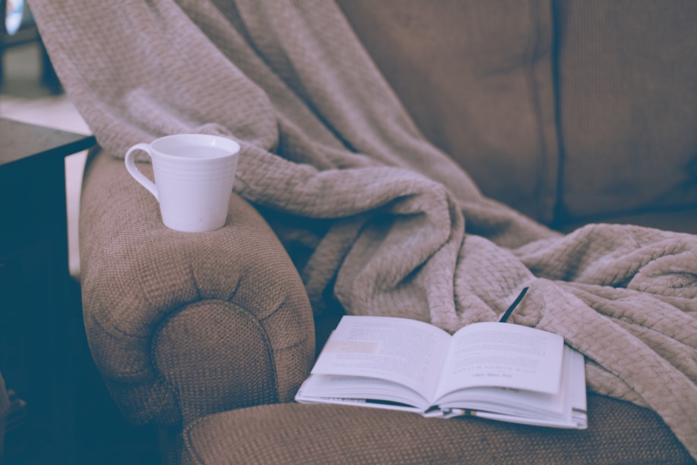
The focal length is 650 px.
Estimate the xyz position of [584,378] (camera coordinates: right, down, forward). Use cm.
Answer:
(29, 18, 80)

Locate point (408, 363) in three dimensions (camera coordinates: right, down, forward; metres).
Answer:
(0.07, 0.16, 0.78)

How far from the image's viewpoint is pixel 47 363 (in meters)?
1.04

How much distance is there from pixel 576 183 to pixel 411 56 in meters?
0.46

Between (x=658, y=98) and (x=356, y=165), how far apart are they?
2.34 feet

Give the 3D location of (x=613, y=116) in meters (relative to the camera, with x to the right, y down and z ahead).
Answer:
(0.57, -0.25, 1.39)

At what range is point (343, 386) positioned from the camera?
2.54 feet

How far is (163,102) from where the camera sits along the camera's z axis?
3.59 ft

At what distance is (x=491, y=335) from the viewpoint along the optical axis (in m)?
0.82

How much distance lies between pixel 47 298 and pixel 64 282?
4 centimetres

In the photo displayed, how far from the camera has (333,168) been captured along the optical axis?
3.80 ft

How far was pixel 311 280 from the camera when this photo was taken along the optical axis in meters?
1.03

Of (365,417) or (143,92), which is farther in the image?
(143,92)

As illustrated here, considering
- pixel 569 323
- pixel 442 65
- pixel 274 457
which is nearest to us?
pixel 274 457

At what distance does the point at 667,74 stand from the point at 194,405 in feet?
3.94

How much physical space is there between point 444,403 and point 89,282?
44 centimetres

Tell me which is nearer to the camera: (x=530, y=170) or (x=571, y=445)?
(x=571, y=445)

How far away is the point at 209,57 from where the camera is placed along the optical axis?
1.07m

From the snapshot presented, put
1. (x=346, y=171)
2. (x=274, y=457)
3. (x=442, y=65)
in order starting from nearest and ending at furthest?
(x=274, y=457) → (x=346, y=171) → (x=442, y=65)

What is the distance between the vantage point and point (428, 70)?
134 cm

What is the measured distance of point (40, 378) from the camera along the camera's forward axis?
41.3 inches

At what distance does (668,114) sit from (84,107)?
46.4 inches
